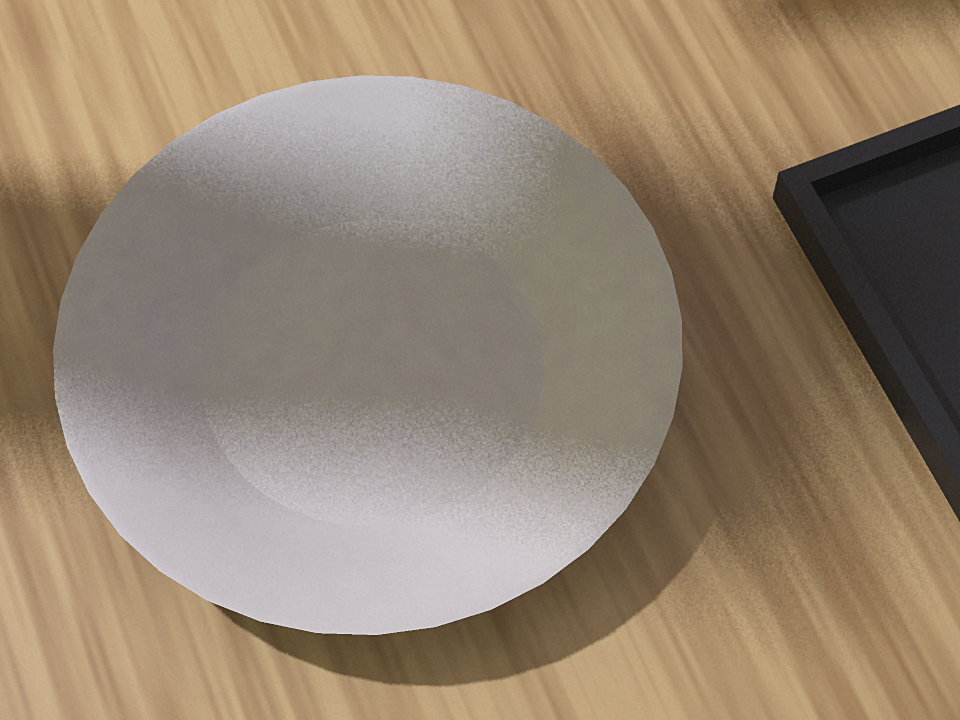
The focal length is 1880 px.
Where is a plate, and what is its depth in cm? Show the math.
Position in the image: (367, 355)
Opposite edges: (53, 354), (681, 354)
Size in the image = 681 - 53 = 628 px
Actual size: about 16.3 cm
Distance = focal length * actual size / size in the image = 1880 * 16.3 / 628 = 48.8 cm
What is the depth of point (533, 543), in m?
0.47
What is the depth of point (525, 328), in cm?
51.5
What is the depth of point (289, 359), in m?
0.51
